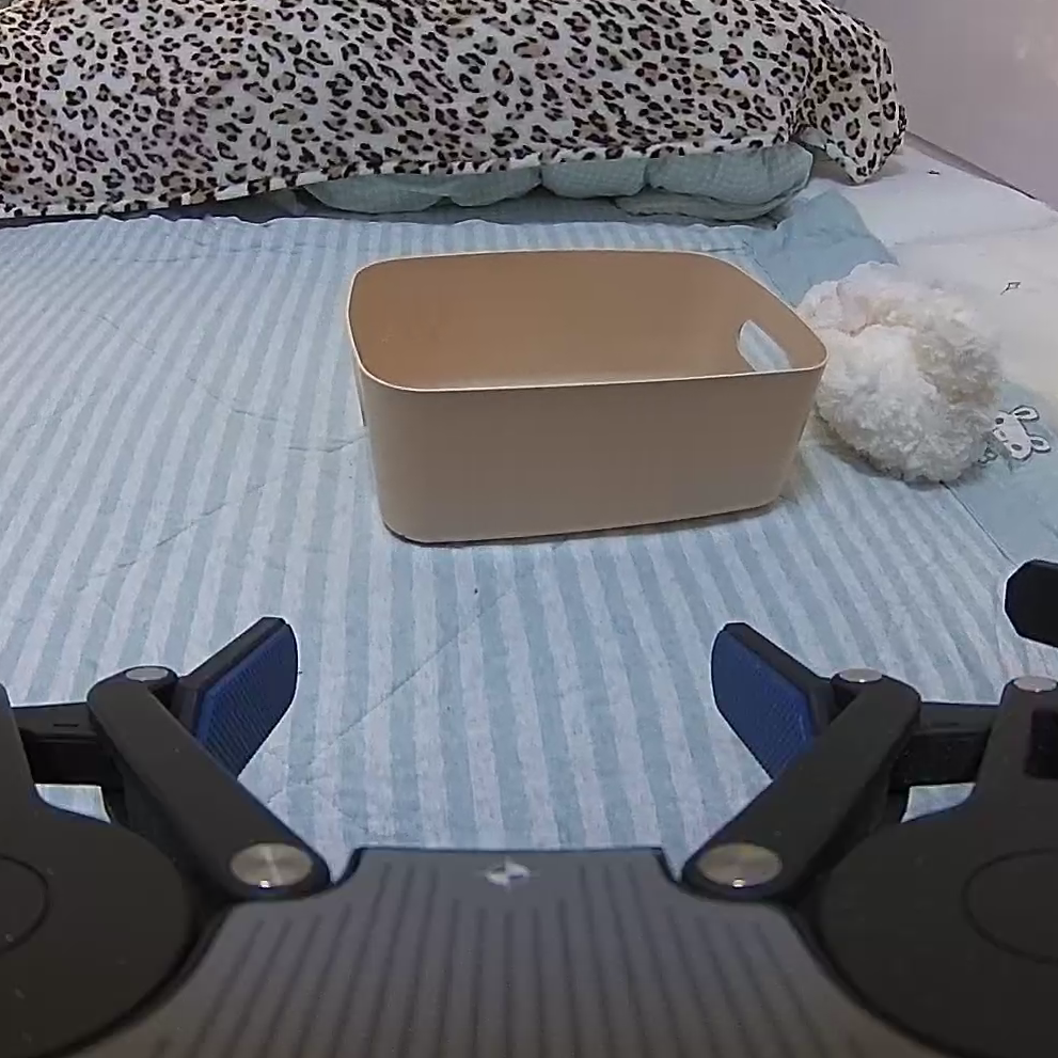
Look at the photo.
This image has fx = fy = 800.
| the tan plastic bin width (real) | 26.9 centimeters |
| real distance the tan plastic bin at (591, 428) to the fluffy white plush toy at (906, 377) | 27.5 centimeters |
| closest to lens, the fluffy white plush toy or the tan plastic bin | The tan plastic bin |
